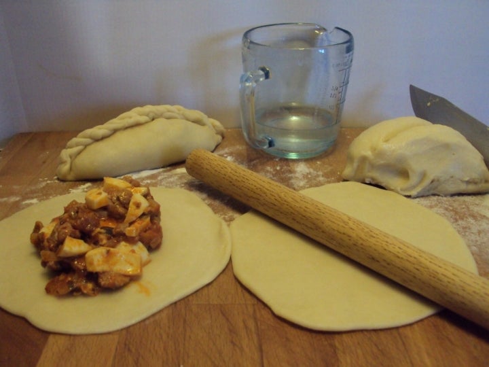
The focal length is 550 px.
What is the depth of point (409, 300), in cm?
28.3
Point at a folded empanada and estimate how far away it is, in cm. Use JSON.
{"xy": [138, 143], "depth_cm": 38.6}
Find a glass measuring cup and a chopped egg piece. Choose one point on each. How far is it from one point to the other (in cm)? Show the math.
Glass measuring cup: pixel (294, 87), depth ≈ 43.3 cm
Chopped egg piece: pixel (114, 261), depth ≈ 28.7 cm
Offset across the image ≈ 15.8 cm
Depth offset = 43.3 - 28.7 = 14.6 cm
Straight-line distance = √(offset across the image² + depth offset²) = √(15.8² + 14.6²) = 21.5 cm
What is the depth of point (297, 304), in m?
0.280
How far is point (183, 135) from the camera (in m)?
0.401
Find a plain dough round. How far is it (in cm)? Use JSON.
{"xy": [332, 274], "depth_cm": 29.9}
